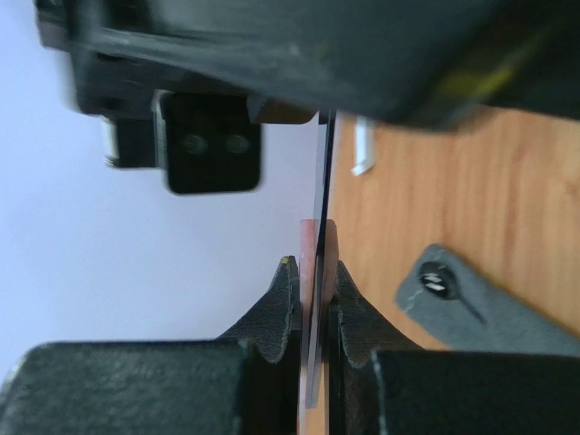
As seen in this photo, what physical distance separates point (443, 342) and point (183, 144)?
37.0 cm

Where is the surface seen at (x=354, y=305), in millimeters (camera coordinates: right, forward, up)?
(17, 99, -22)

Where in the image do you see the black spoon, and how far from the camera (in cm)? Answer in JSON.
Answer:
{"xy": [436, 279], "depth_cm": 43.5}

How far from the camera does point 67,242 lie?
0.618m

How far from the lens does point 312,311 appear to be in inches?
3.91

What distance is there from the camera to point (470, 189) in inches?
17.67

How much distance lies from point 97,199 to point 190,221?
0.469 feet

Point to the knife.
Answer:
[319, 244]

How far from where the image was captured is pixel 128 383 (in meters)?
0.032

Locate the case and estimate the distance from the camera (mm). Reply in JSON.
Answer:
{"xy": [518, 331], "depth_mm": 336}

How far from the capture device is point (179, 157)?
16.0 cm

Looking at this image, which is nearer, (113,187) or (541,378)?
(541,378)

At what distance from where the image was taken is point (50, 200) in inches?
24.07

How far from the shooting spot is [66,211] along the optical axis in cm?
61.8

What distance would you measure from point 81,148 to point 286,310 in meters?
0.633

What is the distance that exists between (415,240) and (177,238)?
15.25 inches

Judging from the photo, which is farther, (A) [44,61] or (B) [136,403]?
(A) [44,61]

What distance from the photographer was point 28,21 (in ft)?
1.986

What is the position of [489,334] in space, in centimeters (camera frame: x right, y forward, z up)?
(19.5, 36.7, -11.4)

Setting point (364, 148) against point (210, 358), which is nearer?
point (210, 358)
